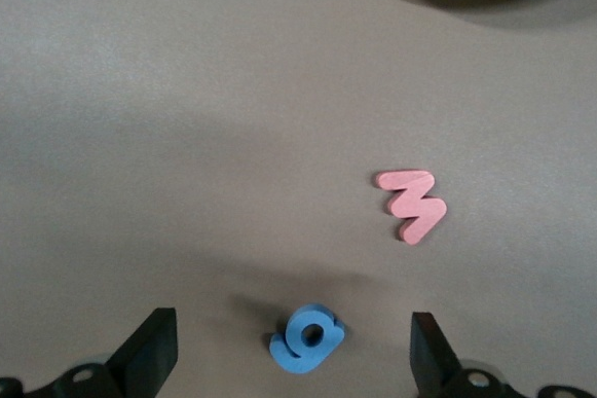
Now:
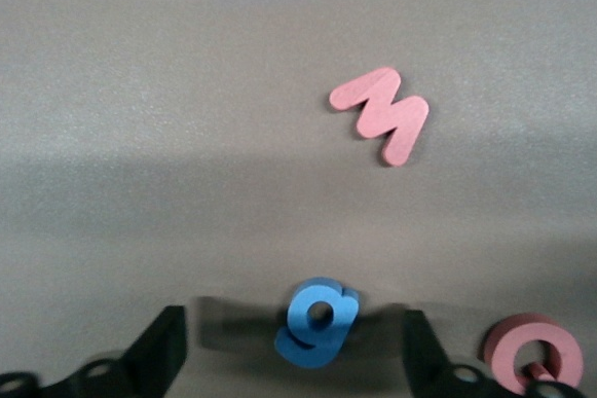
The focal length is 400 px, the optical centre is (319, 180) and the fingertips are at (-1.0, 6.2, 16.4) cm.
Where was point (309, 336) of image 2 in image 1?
[298, 348]
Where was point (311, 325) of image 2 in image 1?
[303, 340]
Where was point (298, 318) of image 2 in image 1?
[295, 331]
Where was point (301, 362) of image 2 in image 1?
[286, 366]
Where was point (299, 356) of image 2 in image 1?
[286, 361]
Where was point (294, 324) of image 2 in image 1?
[290, 335]
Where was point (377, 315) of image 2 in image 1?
[354, 347]
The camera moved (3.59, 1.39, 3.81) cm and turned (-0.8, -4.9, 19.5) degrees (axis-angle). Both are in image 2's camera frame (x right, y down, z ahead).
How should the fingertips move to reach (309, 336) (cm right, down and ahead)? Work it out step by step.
In image 1: (298, 348)
Lens distortion: small
With the camera's turn undone = (298, 348) rotated by (0.8, 4.9, -19.5) degrees = (388, 334)
Disparity in x = 388 - 309 = 79 px
Pixels from centre = 388 - 319 = 69 px
Depth = (focal length * move right - pixels from centre * move ahead) / disparity = (400 * 3.59 - 69 * 3.81) / 79 = (1436 - 262.89) / 79 = 1173.11 / 79 = 14.8 cm
Right of the camera = (x - centre x) * depth / focal length = (309 - 319) * 14.8 / 400 = -0.4 cm
Down from the camera = (y - centre y) * depth / focal length = (336 - 180) * 14.8 / 400 = 5.8 cm
Offset = (right, down, depth) - fingertips = (-0.4, 5.8, 14.8) - (-1.0, 6.2, 16.4) = (0.6, -0.4, -1.6) cm
Between the fingers? yes
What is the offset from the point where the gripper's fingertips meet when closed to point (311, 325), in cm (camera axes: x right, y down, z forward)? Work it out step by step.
In image 1: (303, 340)
Lens distortion: small
With the camera's turn undone = (303, 340) rotated by (0.8, 4.9, -19.5) degrees = (390, 325)
Disparity in x = 390 - 311 = 79 px
Pixels from centre = 390 - 319 = 71 px
Depth = (focal length * move right - pixels from centre * move ahead) / disparity = (400 * 3.59 - 71 * 3.81) / 79 = (1436 - 270.51) / 79 = 1165.49 / 79 = 14.8 cm
Right of the camera = (x - centre x) * depth / focal length = (311 - 319) * 14.8 / 400 = -0.3 cm
Down from the camera = (y - centre y) * depth / focal length = (325 - 180) * 14.8 / 400 = 5.4 cm
Offset = (right, down, depth) - fingertips = (-0.3, 5.4, 14.8) - (-1.0, 6.2, 16.4) = (0.7, -0.8, -1.6) cm
Between the fingers? yes
